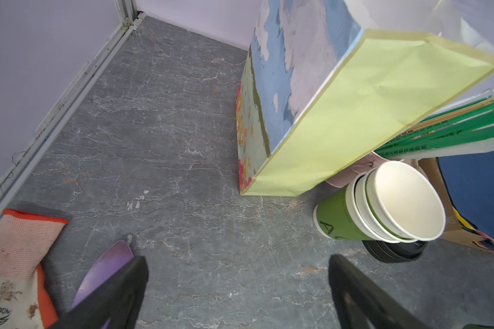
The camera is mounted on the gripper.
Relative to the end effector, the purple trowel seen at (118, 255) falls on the left.
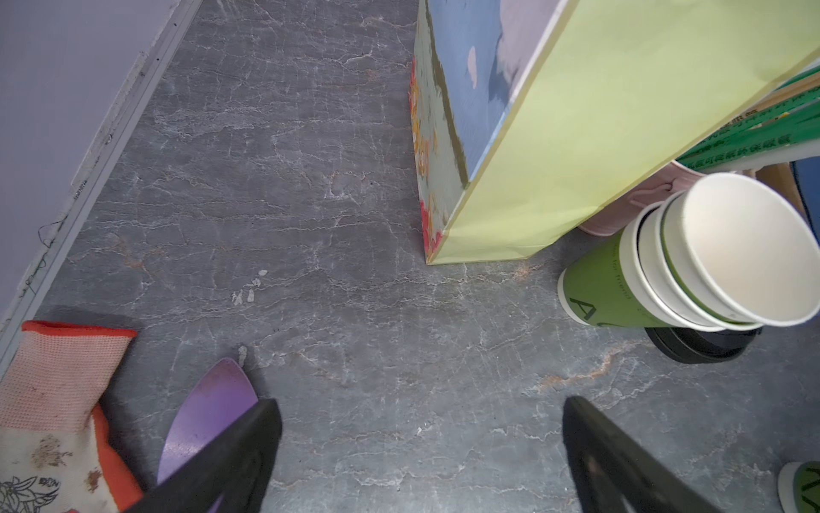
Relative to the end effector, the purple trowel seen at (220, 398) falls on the left.
